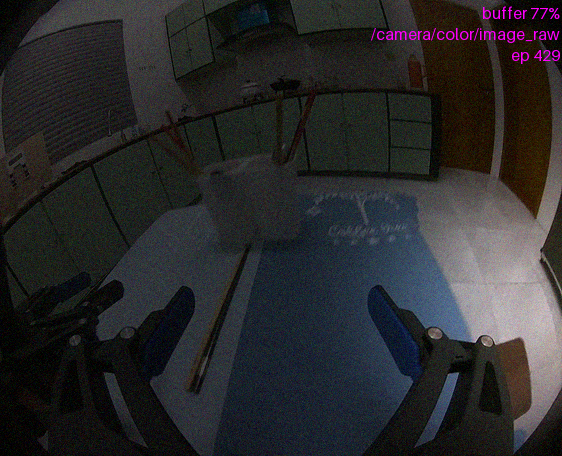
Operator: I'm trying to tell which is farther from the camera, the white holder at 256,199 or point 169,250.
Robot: Point 169,250
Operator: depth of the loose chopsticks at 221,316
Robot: 22.8cm
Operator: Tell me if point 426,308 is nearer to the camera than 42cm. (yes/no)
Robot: Yes
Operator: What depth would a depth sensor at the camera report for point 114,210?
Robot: 114.6cm
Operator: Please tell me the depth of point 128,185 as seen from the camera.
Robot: 121.3cm
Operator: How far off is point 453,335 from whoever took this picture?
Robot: 15.0cm
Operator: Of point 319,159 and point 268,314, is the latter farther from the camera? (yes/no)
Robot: No
